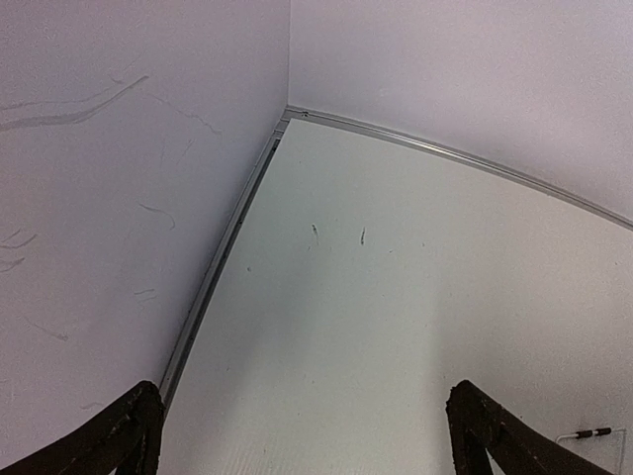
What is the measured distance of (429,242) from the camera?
0.431m

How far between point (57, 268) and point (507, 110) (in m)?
0.593

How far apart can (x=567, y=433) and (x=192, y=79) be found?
1.930 feet

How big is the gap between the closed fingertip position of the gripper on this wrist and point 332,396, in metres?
0.266

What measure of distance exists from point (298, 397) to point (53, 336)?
9.71 inches

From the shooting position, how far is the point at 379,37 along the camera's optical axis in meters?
0.427

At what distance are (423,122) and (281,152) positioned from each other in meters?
0.248

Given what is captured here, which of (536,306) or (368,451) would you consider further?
(536,306)

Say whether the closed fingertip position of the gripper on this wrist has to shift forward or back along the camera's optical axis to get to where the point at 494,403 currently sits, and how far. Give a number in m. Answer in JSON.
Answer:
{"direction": "back", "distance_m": 0.019}

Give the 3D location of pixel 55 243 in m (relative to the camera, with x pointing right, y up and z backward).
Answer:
(-0.144, -0.007, -0.156)

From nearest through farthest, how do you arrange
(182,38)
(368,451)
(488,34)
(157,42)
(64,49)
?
(64,49)
(157,42)
(182,38)
(368,451)
(488,34)

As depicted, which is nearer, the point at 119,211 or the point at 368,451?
the point at 119,211

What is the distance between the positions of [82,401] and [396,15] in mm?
556

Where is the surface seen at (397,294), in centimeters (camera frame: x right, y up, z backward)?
(10.7, -7.6, -39.1)

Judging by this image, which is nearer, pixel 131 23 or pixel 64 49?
pixel 64 49

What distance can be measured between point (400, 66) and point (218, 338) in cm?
45.3

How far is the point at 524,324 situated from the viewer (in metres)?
0.374

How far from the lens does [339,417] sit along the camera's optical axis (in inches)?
12.46

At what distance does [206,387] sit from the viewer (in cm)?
32.4

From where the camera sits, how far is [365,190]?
46.9cm

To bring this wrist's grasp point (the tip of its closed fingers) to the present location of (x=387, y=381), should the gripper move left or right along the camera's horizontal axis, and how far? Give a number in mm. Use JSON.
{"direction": "right", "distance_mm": 86}

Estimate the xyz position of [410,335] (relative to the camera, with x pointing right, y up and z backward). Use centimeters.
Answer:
(11.9, -12.1, -36.5)

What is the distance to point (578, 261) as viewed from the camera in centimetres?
42.8

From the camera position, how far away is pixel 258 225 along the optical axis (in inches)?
16.99

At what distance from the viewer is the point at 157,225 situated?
26.7 centimetres

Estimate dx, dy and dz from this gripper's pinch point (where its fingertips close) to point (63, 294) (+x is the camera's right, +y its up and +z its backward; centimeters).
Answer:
(-15.2, 1.3, -7.5)

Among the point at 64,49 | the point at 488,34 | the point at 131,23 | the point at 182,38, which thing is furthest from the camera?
the point at 488,34
